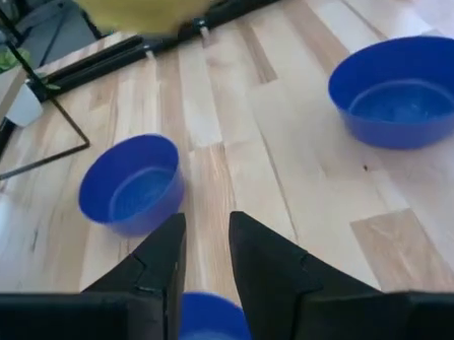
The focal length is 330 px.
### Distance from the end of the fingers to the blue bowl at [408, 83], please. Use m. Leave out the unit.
0.323

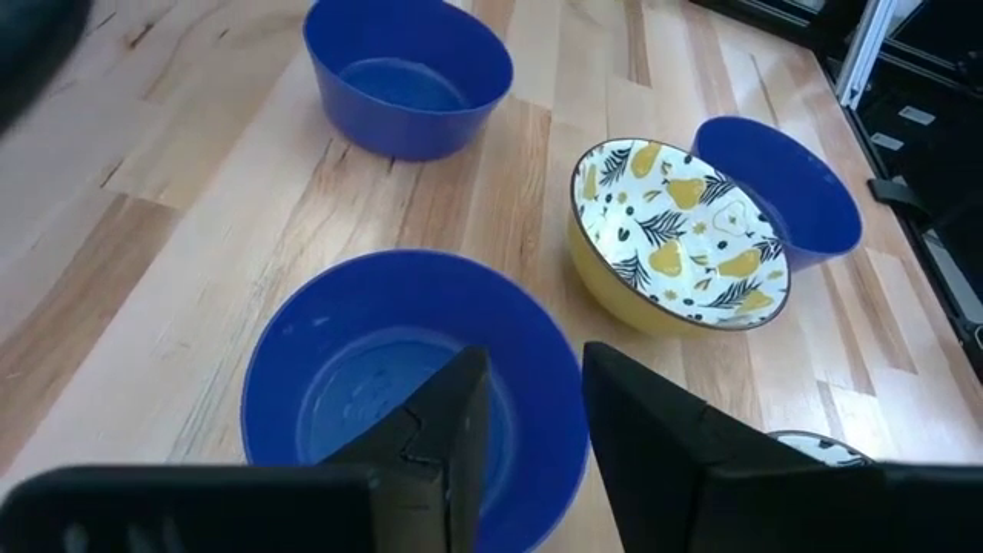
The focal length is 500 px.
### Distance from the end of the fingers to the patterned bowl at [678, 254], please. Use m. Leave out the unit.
0.219

